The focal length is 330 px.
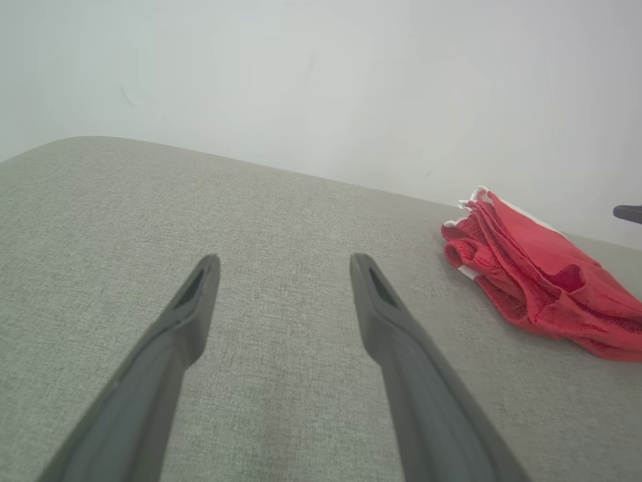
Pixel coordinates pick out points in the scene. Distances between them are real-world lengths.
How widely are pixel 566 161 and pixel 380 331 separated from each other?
0.76 metres

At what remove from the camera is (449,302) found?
289 mm

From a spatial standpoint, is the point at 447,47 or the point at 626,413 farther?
the point at 447,47

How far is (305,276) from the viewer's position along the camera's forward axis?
10.58 inches

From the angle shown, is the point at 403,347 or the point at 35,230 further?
the point at 35,230

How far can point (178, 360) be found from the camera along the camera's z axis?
0.244 feet

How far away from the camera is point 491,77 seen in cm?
59.0

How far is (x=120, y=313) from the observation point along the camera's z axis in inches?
7.83

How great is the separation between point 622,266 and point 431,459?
0.55 m

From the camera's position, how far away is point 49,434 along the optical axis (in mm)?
140

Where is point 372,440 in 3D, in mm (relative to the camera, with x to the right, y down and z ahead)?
(30, 114, 183)

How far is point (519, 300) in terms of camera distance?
0.908ft

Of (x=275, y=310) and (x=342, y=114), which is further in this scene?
(x=342, y=114)

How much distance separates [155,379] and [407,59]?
63.2 centimetres

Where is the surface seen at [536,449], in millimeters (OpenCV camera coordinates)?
(135, 130, 206)

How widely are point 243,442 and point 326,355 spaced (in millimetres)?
74

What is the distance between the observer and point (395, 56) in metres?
0.57

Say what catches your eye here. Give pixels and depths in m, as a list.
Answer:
- garment (549, 282): 0.262 m
